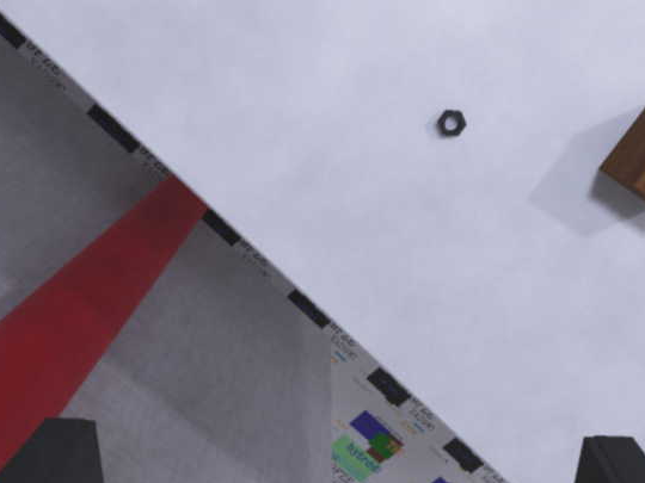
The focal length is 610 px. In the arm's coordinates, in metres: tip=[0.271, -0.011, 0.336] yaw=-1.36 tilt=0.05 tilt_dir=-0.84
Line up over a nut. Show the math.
Nut: pixel (458, 128)
Spot straight below the gripper: (330, 168)
Offset right in the picture ~ 0.067 m
Offset up in the picture ~ 0.023 m
Picture right, in the arm's axes = (cos(yaw), sin(yaw)) = (cos(-1.36), sin(-1.36)) = (0.209, -0.978)
Picture up, in the arm's axes = (-sin(yaw), cos(yaw)) = (0.978, 0.209)
Move = offset right * picture right + offset up * picture up = 0.067 * (0.209, -0.978) + 0.023 * (0.978, 0.209) = (0.036, -0.061) m
Target = tip + move = (0.271, -0.011) + (0.036, -0.061) = (0.307, -0.072) m
Length of the move = sqrt(0.036**2 + (-0.061)**2) = 0.071 m
Lined up to begin with (within 0.02 m)? 0.071 >= 0.02, so no
